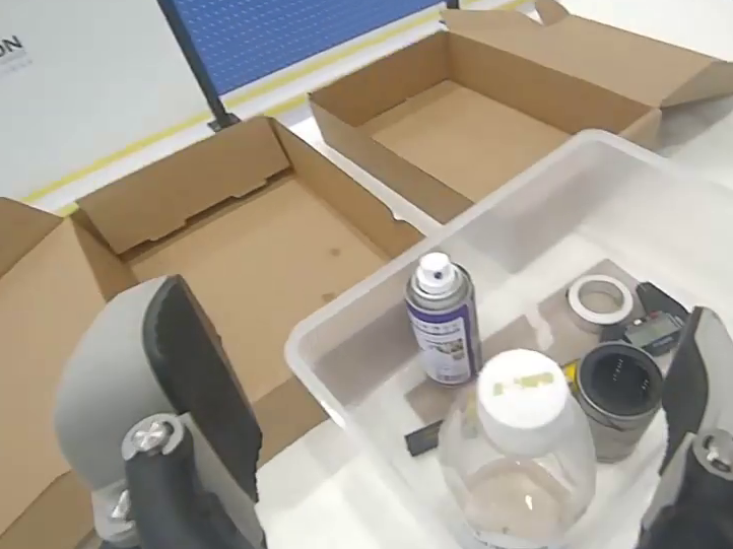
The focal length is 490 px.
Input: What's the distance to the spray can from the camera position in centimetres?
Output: about 30.1 cm
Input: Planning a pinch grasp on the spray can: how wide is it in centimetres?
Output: about 4.2 cm
